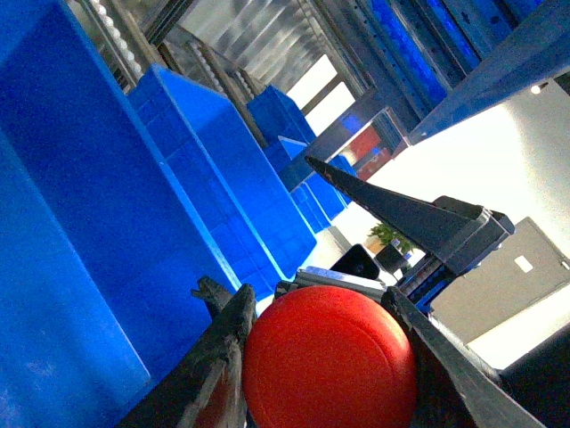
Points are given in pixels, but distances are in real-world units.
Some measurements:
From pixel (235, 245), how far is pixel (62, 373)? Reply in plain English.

Going straight from pixel (235, 245) to pixel (62, 373) covers 24.9 cm.

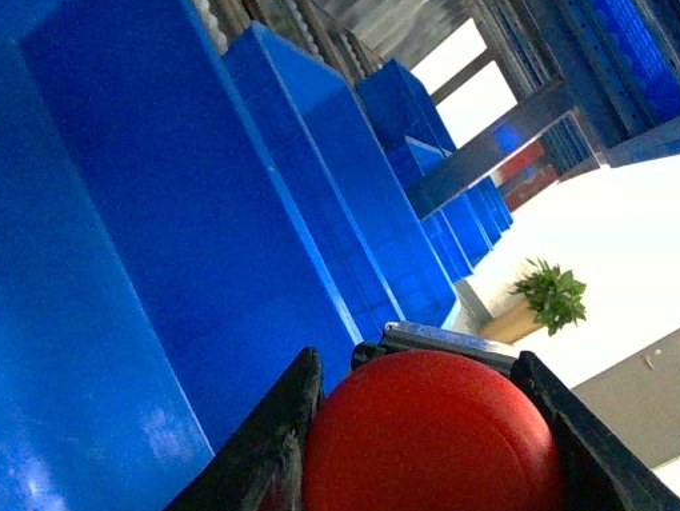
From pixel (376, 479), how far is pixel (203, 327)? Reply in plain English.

Going straight from pixel (376, 479) to pixel (203, 327) covers 35.0 cm.

